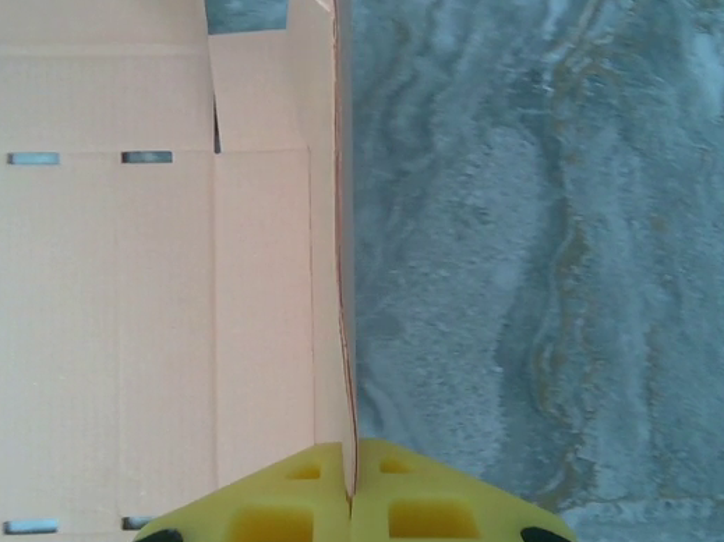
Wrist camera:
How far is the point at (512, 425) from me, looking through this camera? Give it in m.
About 0.234 m.
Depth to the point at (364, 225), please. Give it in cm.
About 23.0 cm.
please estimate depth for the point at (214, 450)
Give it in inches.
About 8.1 in.
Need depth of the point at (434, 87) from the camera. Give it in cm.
About 23.6 cm.
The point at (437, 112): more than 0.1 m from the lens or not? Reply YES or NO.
YES.
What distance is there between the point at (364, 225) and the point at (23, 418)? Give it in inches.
About 6.0 in.
